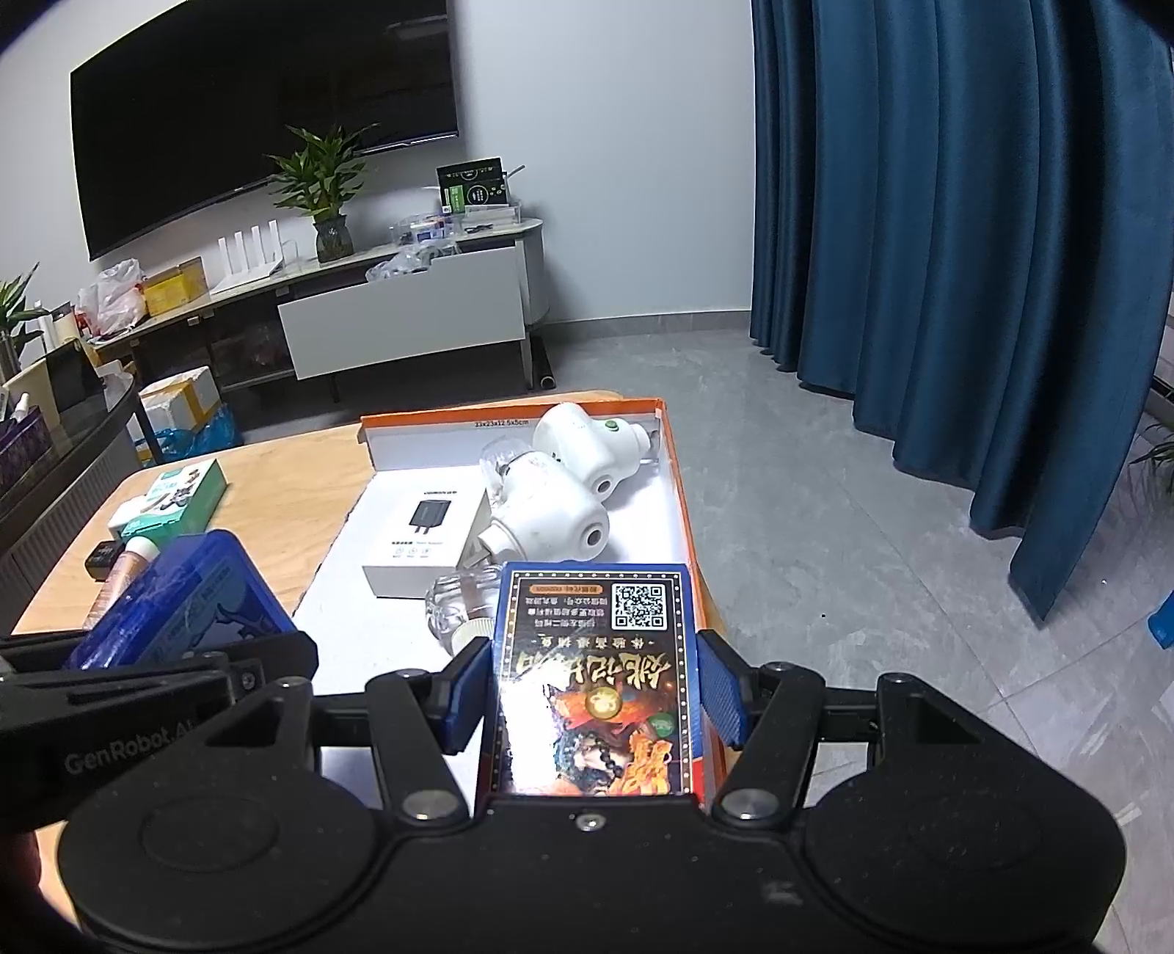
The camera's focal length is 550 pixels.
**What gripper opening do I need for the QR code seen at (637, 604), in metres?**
0.014 m

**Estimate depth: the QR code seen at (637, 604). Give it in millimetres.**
143 mm

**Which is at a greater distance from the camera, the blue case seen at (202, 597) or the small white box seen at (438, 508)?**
the small white box

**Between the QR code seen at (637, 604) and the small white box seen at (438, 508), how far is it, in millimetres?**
203 mm

